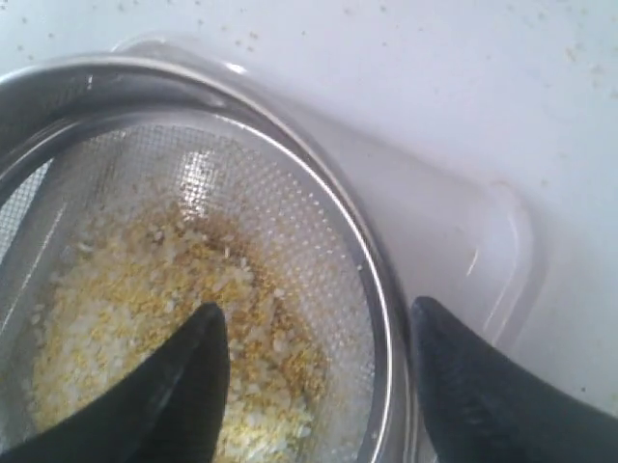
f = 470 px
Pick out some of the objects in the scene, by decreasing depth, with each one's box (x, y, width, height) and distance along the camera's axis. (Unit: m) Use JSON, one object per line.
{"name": "yellow grain", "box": [32, 203, 293, 260], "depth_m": 0.188}
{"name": "clear plastic container", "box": [114, 34, 421, 314], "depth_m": 0.169}

